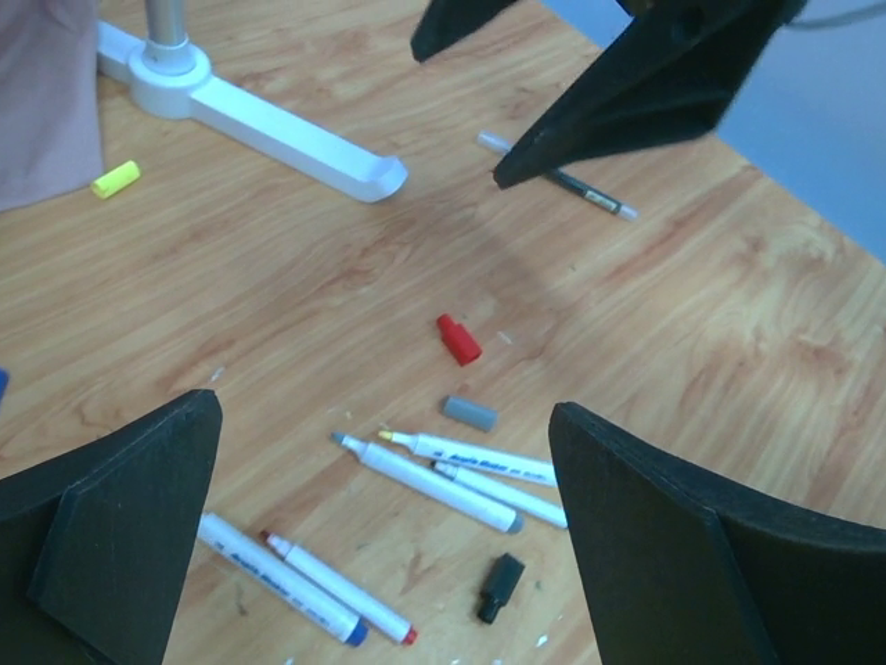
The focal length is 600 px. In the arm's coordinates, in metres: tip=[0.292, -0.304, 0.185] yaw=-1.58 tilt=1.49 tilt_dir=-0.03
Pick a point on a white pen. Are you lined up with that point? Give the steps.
White pen: pixel (421, 478)
Going straight down, the gripper lands at: (318, 575)
Offset right in the picture ≈ 0.051 m
Offset up in the picture ≈ 0.052 m
Picture right, in the arm's axes = (cos(yaw), sin(yaw)) = (cos(-1.58), sin(-1.58)) = (-0.009, -1.000)
Picture up, in the arm's axes = (-sin(yaw), cos(yaw)) = (1.000, -0.009)
Move = offset right · picture right + offset up · picture up = 0.051 · (-0.009, -1.000) + 0.052 · (1.000, -0.009) = (0.052, -0.051) m
Target = tip + move = (0.292, -0.304) + (0.052, -0.051) = (0.344, -0.355) m
Distance to move = √(0.052² + (-0.051)²) = 0.073 m
Lined up (within 0.02 m)? 0.073 ≥ 0.02, so no
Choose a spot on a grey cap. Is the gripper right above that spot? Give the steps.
Grey cap: pixel (467, 412)
Going straight down, the gripper lands at: (318, 575)
Offset right in the picture ≈ 0.078 m
Offset up in the picture ≈ 0.095 m
Picture right, in the arm's axes = (cos(yaw), sin(yaw)) = (cos(-1.58), sin(-1.58)) = (-0.009, -1.000)
Picture up, in the arm's axes = (-sin(yaw), cos(yaw)) = (1.000, -0.009)
Move = offset right · picture right + offset up · picture up = 0.078 · (-0.009, -1.000) + 0.095 · (1.000, -0.009) = (0.094, -0.079) m
Target = tip + move = (0.292, -0.304) + (0.094, -0.079) = (0.386, -0.383) m
Distance to move = √(0.094² + (-0.079)²) = 0.123 m
Lined up (within 0.02 m)? 0.123 ≥ 0.02, so no
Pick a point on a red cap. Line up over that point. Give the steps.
Red cap: pixel (458, 340)
Going straight down, the gripper lands at: (318, 575)
Offset right in the picture ≈ 0.074 m
Offset up in the picture ≈ 0.142 m
Picture right, in the arm's axes = (cos(yaw), sin(yaw)) = (cos(-1.58), sin(-1.58)) = (-0.009, -1.000)
Picture up, in the arm's axes = (-sin(yaw), cos(yaw)) = (1.000, -0.009)
Move = offset right · picture right + offset up · picture up = 0.074 · (-0.009, -1.000) + 0.142 · (1.000, -0.009) = (0.141, -0.075) m
Target = tip + move = (0.292, -0.304) + (0.141, -0.075) = (0.433, -0.379) m
Distance to move = √(0.141² + (-0.075)²) = 0.160 m
Lined up already (within 0.02 m)? 0.160 ≥ 0.02, so no
